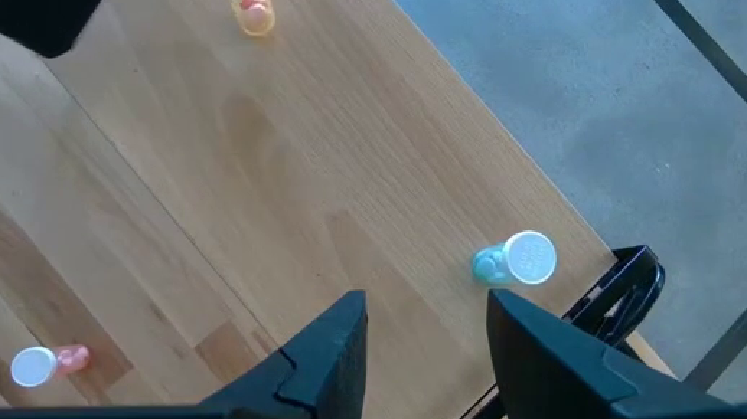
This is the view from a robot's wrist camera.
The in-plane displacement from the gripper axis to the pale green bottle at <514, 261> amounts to 49 millimetres right and 39 millimetres down.
